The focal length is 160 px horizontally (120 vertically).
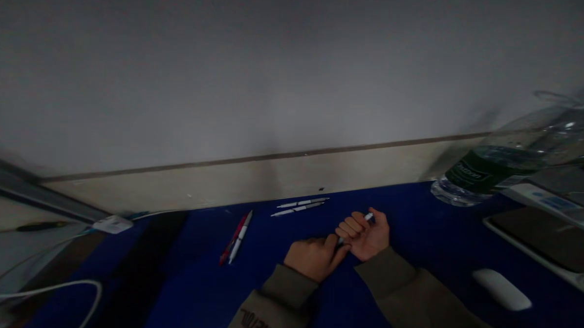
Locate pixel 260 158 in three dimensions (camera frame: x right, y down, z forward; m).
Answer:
(-0.066, -0.016, 0.343)

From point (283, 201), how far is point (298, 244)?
0.540 ft

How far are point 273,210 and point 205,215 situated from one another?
7.05 inches

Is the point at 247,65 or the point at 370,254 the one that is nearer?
the point at 370,254

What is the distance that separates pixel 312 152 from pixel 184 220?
15.76 inches

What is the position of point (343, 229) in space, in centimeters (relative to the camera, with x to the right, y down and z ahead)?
(10.1, 16.8, 29.9)

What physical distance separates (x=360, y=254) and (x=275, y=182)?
0.259 metres

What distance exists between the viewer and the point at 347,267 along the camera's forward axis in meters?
0.271

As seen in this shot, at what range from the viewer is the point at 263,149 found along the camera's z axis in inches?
13.05

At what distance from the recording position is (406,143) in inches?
13.31

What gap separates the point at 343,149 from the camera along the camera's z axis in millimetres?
334

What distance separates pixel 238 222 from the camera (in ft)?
1.279

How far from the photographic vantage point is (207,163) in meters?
0.348

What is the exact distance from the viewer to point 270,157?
13.50 inches

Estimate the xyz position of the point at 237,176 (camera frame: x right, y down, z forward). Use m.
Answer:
(-0.124, 0.039, 0.372)

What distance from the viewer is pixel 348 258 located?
0.280m

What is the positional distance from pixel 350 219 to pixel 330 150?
0.192 meters

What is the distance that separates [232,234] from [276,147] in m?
0.281

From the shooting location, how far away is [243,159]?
13.52 inches
